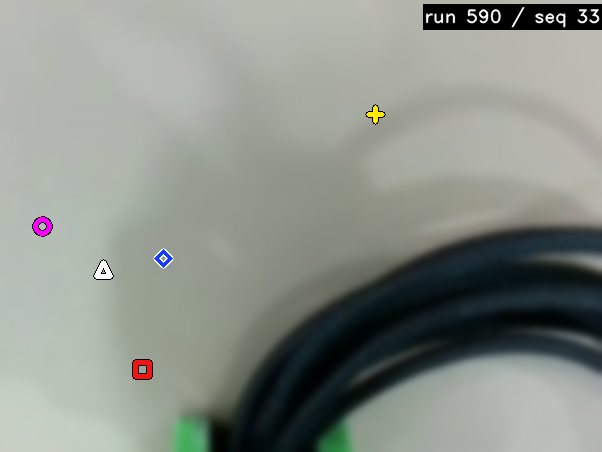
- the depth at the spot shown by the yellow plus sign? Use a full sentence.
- The spot shown by the yellow plus sign has a depth from the camera of 0.127 m.
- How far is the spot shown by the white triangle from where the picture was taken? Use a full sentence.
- The picture puts the spot shown by the white triangle at a depth of 0.134 m.
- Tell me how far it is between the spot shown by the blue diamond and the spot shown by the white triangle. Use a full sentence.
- As the crow flies, the spot shown by the blue diamond to the spot shown by the white triangle is 0.013 m.
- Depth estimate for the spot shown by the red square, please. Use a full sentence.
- The z-distance from the camera to the spot shown by the red square is 0.142 m.
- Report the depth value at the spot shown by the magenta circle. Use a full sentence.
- The spot shown by the magenta circle sits 0.131 m from the camera.
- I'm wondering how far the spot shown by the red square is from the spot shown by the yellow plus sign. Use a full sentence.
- The real-world distance between the spot shown by the yellow plus sign and the spot shown by the red square is approximately 0.072 m.
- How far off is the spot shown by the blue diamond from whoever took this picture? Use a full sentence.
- The spot shown by the blue diamond appears at a camera distance of 0.134 m.
